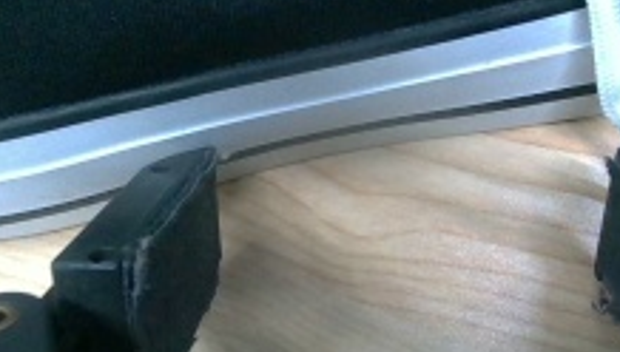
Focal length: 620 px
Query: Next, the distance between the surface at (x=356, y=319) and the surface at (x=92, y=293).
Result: 5 cm
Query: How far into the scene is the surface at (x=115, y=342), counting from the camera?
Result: 6 cm
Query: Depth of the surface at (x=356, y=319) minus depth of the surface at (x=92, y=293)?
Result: 4 cm
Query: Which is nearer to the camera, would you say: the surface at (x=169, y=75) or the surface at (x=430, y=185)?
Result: the surface at (x=169, y=75)
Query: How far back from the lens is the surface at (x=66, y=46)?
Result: 8 cm
